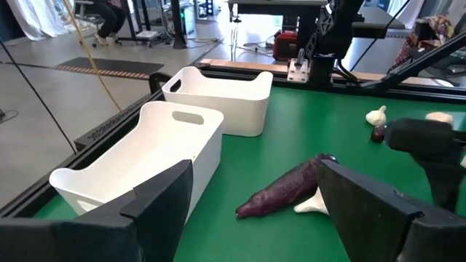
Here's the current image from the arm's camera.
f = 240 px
Operator: Held up as a printed transparency and seen from its printed side, which side of the small garlic bulb @ (376, 118) would the purple eggplant @ (295, 185) be on, right or left?
Robot: Left.
Operator: If the rule is 'grab the small garlic bulb @ (376, 118) unless it is farther from the camera than the white garlic bulb @ (313, 204)', should the small garlic bulb @ (376, 118) be grabbed?
Robot: No.
Operator: If a hook dragged the small garlic bulb @ (376, 118) horizontally until it reached the nearer side edge of the picture, would it move left or right?
Robot: Right.
Operator: Which side should I shove the white garlic bulb @ (313, 204) from, right or left, so it slides out of the frame across the closer side edge?
Robot: Left.
Operator: Relative to the white garlic bulb @ (313, 204), does the small garlic bulb @ (376, 118) belong to the background or the foreground of the shot?
Robot: The background.
